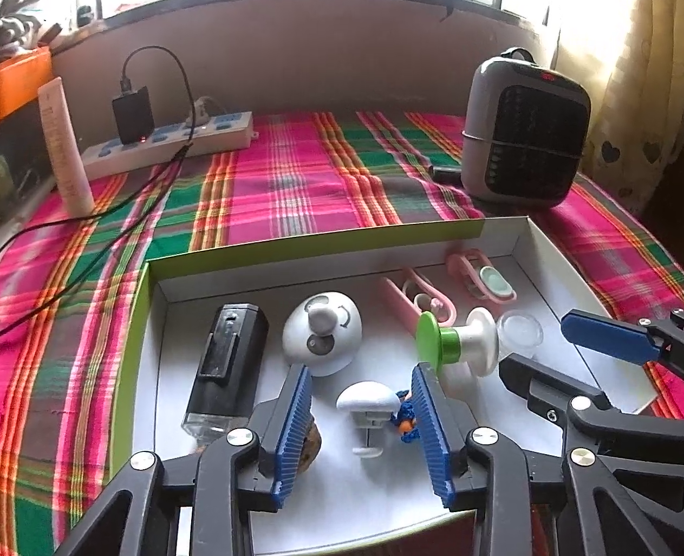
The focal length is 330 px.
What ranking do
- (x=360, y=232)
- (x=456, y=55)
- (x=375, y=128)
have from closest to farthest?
1. (x=360, y=232)
2. (x=375, y=128)
3. (x=456, y=55)

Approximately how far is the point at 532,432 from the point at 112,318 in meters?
0.25

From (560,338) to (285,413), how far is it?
169 mm

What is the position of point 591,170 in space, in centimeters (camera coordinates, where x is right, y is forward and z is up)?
(55.5, 57.0, 24.7)

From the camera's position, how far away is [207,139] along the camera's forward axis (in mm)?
336

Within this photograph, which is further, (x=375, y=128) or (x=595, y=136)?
(x=595, y=136)

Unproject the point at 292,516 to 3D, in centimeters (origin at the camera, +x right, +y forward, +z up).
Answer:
(-2.1, 10.7, -9.4)

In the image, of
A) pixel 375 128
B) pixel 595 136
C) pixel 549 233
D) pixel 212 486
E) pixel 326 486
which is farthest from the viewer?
pixel 595 136

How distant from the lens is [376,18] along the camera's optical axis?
409mm

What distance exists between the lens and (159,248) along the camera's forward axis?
22.3 cm

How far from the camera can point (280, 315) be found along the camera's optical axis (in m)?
0.18

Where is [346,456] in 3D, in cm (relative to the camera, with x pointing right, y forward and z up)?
(0.1, 12.7, -7.5)

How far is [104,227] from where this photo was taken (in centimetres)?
24.7

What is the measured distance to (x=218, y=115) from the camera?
0.41 metres

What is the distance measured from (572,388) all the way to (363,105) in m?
0.52

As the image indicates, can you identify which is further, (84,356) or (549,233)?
(549,233)

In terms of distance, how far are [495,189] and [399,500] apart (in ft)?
0.81

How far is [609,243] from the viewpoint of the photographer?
251 millimetres

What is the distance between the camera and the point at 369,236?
0.18m

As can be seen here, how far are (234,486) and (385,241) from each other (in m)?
0.15

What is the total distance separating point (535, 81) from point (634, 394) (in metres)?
0.23

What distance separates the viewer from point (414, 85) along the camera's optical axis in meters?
0.49
